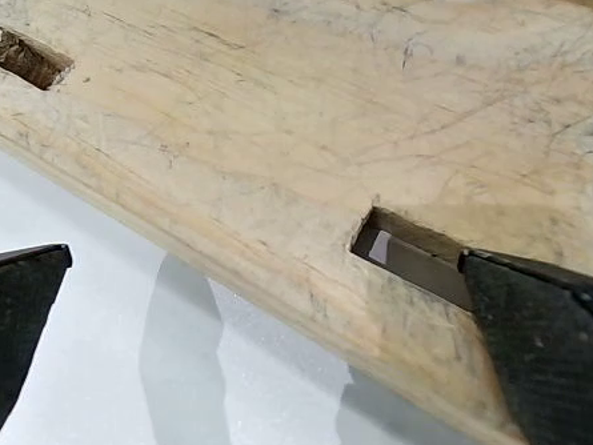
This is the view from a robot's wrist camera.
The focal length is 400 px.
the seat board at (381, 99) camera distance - 0.111 m
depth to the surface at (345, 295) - 0.091 m
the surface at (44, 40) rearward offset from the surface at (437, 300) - 0.032 m
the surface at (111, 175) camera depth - 0.105 m
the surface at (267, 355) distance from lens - 0.114 m
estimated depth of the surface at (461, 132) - 0.107 m
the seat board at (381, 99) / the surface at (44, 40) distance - 0.103 m
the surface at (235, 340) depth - 0.116 m
